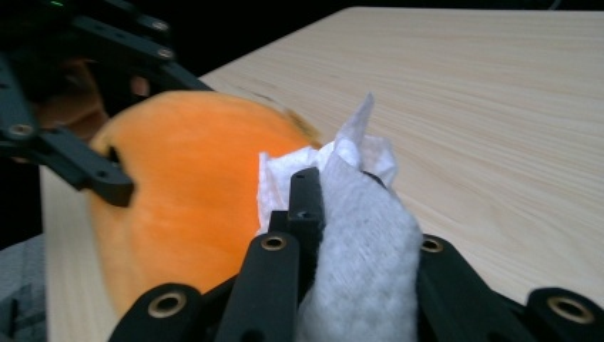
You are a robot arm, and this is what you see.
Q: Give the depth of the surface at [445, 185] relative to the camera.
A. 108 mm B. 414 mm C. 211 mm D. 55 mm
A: C
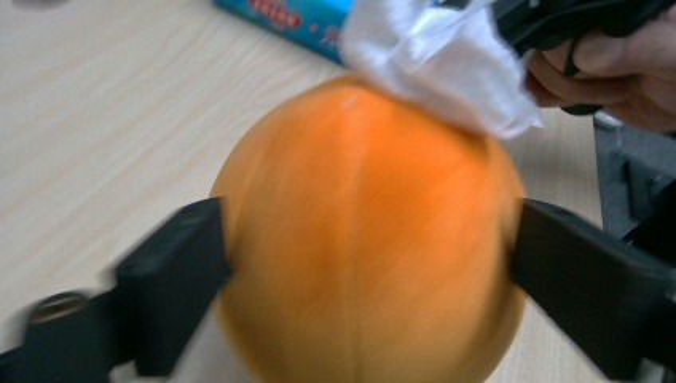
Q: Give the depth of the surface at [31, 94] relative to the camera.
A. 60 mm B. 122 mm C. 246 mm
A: C
